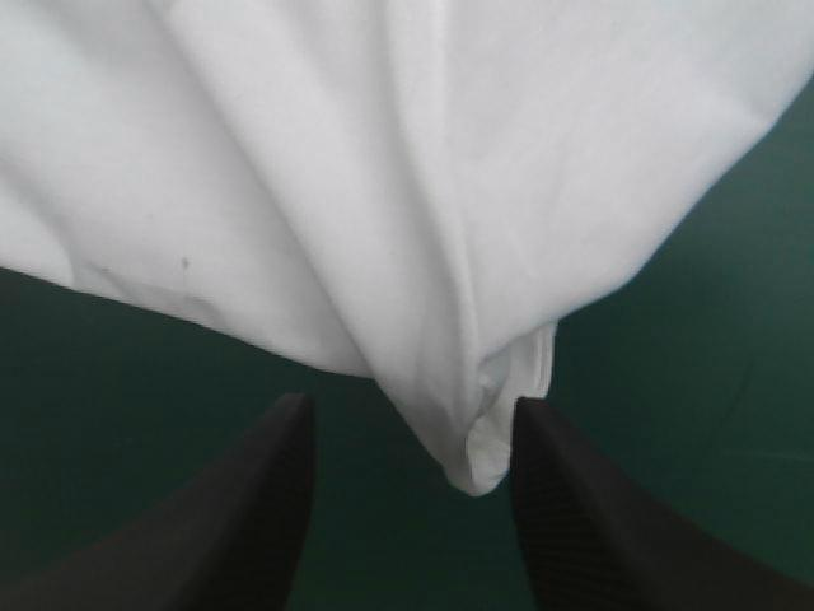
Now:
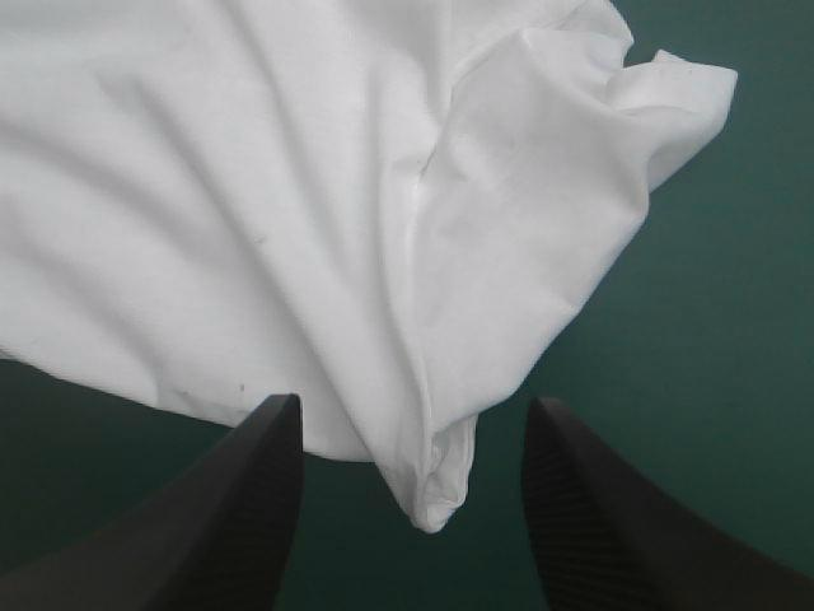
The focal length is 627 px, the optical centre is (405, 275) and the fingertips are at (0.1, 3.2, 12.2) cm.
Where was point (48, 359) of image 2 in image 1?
out of view
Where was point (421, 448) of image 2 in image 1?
[459, 382]
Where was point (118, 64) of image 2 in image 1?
out of view
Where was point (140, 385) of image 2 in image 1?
[43, 255]
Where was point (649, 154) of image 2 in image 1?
out of view
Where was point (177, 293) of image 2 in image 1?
[74, 112]
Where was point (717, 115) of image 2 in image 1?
out of view
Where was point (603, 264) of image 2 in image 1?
out of view
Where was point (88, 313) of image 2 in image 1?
out of view
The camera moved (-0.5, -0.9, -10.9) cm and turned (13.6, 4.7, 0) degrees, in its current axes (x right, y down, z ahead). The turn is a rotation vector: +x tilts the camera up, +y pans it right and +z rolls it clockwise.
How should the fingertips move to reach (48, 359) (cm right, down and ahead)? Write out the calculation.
In image 1: out of view, so can't triangulate
Depth ≈ 26.7 cm
Right of the camera ≈ -15.0 cm
Down from the camera ≈ 3.5 cm
Offset = (right, down, depth) − fingertips = (-15.0, 3.5, 26.7) − (0.1, 3.2, 12.2) = (-15.1, 0.3, 14.5) cm
Between the fingers? no
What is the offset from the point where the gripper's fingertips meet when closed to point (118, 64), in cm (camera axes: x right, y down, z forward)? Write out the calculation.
In image 1: out of view, so can't triangulate
Depth ≈ 27.4 cm
Right of the camera ≈ -12.4 cm
Down from the camera ≈ -9.1 cm
Offset = (right, down, depth) − fingertips = (-12.4, -9.1, 27.4) − (0.1, 3.2, 12.2) = (-12.5, -12.3, 15.2) cm
Between the fingers? no
